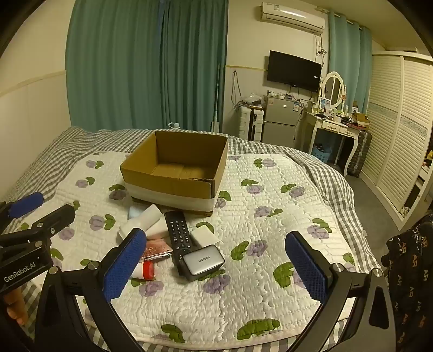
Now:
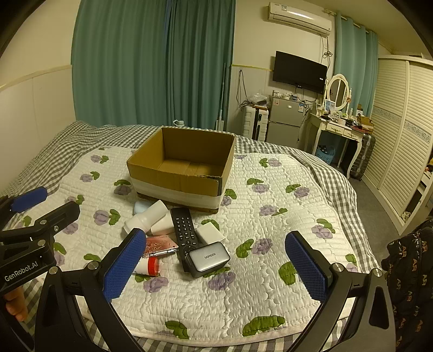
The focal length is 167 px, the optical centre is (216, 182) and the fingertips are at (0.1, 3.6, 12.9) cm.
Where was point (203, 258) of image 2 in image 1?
[197, 262]
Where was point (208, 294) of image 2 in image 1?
[203, 297]
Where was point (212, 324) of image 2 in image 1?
[207, 328]
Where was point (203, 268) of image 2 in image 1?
[198, 271]
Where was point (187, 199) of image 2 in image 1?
[180, 202]
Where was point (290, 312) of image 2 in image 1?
[285, 315]
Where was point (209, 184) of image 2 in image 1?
[202, 187]
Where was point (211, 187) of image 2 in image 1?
[204, 190]
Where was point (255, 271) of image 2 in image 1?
[249, 274]
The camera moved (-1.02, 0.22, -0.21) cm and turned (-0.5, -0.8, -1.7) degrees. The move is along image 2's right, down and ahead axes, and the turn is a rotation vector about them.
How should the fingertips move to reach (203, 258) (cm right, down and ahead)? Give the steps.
Match in image 1: (197, 262)
Lens distortion: small
Without the rotation = (197, 262) rotated by (0.5, 0.8, 1.7) degrees = (197, 260)
Disparity in x = 197 − 203 = -6 px, too small to triangulate
Estimated depth ≈ 25.3 cm
Right of the camera ≈ -2.1 cm
Down from the camera ≈ 12.6 cm
Offset = (right, down, depth) − fingertips = (-2.1, 12.6, 25.3) − (0.1, 3.6, 12.9) = (-2.2, 9.0, 12.4) cm
Between the fingers? no
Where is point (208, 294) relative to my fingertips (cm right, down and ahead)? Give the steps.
Match in image 1: (203, 297)
Lens distortion: too large to triangulate
Estimated depth ≈ 22.2 cm
Right of the camera ≈ -1.2 cm
Down from the camera ≈ 17.8 cm
Offset = (right, down, depth) − fingertips = (-1.2, 17.8, 22.2) − (0.1, 3.6, 12.9) = (-1.3, 14.2, 9.3) cm
Between the fingers? no
